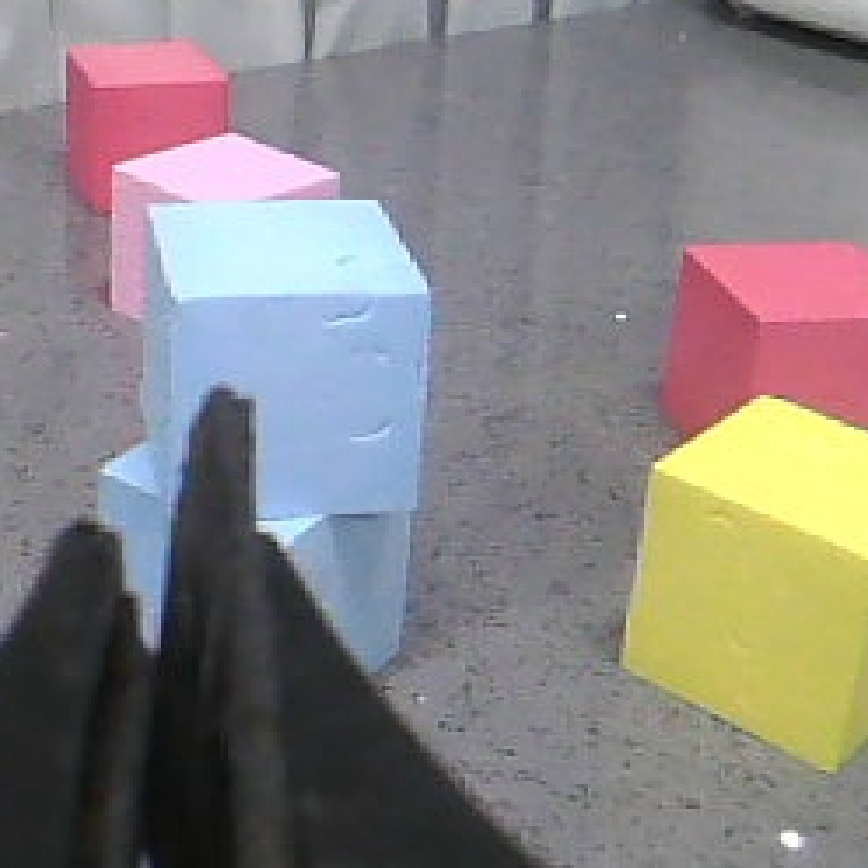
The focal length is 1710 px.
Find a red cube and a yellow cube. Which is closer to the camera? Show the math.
Red cube: pixel (817, 323), depth ≈ 52.6 cm
Yellow cube: pixel (799, 533), depth ≈ 41.3 cm
Comparison: 41.3 < 52.6
Closer: yellow cube
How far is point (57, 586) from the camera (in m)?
0.112
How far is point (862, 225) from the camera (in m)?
0.770
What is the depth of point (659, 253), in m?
0.734
